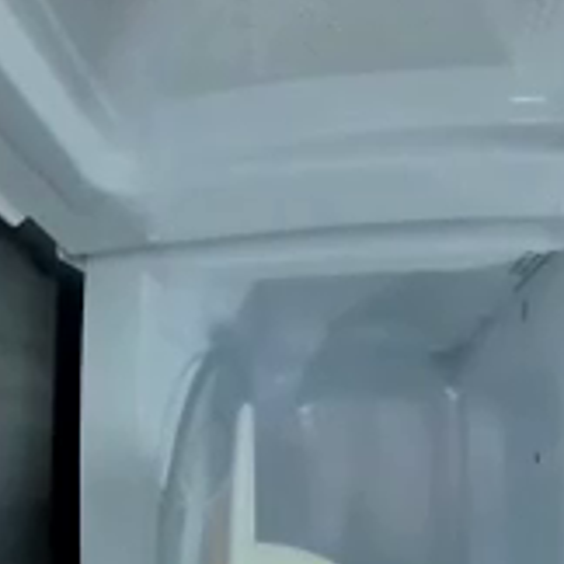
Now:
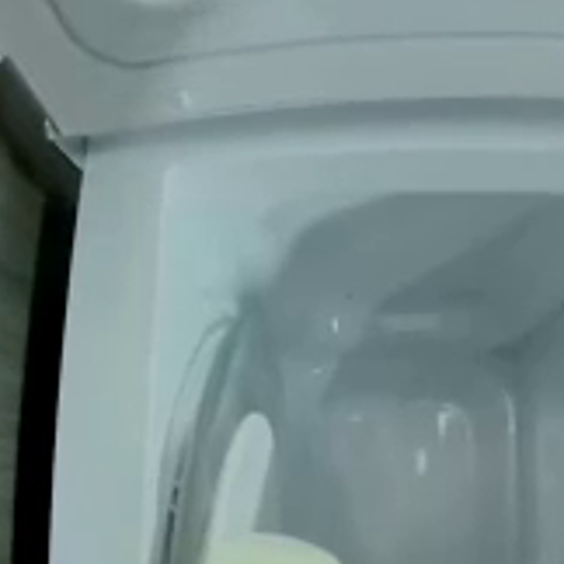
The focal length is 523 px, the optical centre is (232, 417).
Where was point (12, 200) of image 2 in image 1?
[32, 292]
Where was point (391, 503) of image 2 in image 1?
[352, 483]
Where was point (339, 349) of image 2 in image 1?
[303, 358]
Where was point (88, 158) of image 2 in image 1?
[87, 265]
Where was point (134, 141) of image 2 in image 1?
[120, 255]
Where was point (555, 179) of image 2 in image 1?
[429, 262]
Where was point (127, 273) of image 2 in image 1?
[121, 350]
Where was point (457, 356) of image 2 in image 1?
[405, 357]
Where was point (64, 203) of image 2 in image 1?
[73, 291]
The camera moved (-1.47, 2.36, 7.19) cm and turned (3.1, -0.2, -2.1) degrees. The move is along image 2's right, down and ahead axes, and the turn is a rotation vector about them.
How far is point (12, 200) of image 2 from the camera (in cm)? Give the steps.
Same point in image 1: (32, 292)
Lens distortion: too large to triangulate
Depth by eye ≈ 14.8 cm
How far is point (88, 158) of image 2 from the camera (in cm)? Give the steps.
Same point in image 1: (87, 265)
Lens distortion: too large to triangulate
Depth by eye ≈ 15.2 cm
